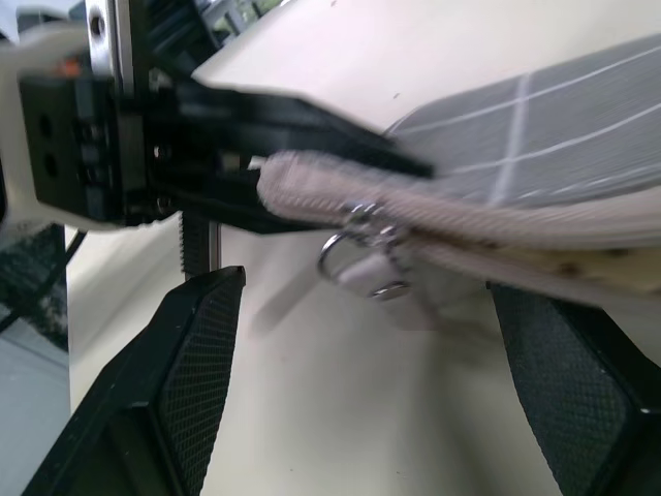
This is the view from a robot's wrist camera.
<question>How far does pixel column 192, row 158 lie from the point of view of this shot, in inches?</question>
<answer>Around 4.5in</answer>
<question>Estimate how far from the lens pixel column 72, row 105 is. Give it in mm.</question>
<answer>Around 100mm</answer>
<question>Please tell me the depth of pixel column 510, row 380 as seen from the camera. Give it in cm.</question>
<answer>Around 9.4cm</answer>
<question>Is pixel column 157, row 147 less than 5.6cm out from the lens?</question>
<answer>No</answer>
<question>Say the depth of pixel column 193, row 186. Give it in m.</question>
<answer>Around 0.116m</answer>
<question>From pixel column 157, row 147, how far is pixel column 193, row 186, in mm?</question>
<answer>Around 15mm</answer>
